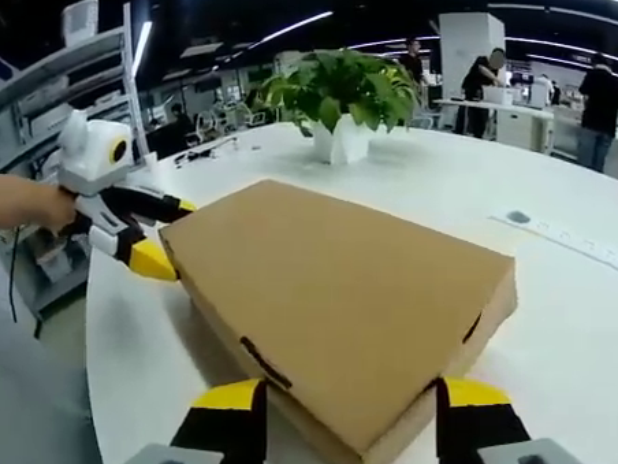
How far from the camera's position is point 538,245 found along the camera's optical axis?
29.9cm

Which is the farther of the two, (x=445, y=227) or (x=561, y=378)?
(x=445, y=227)

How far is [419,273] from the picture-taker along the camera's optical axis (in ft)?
0.495

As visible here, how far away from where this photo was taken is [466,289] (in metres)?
0.132

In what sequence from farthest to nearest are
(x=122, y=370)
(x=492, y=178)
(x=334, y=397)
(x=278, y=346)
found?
1. (x=492, y=178)
2. (x=122, y=370)
3. (x=278, y=346)
4. (x=334, y=397)

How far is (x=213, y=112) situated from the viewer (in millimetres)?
5801

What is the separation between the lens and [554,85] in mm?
3733

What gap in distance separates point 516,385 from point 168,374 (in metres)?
0.302

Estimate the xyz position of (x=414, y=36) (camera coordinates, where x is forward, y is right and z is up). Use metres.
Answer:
(4.602, 1.967, 4.067)

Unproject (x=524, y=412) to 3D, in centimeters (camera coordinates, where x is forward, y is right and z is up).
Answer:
(13.2, 15.1, -12.9)

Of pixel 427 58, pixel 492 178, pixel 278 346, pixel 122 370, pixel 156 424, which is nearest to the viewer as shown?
pixel 278 346

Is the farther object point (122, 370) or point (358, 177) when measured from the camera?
point (358, 177)

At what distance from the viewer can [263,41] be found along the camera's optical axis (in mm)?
5437

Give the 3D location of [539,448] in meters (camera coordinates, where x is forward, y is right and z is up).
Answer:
(0.037, 0.053, -0.051)

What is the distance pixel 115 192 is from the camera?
26.7 centimetres

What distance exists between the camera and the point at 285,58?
5.738 metres

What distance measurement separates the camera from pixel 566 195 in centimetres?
42.0

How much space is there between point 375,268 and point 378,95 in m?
0.505

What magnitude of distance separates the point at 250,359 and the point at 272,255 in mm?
80

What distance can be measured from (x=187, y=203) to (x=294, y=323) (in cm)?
24.8

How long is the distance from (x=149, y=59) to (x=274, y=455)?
6.755 meters

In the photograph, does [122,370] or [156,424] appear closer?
[156,424]

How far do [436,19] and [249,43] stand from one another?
3931 mm
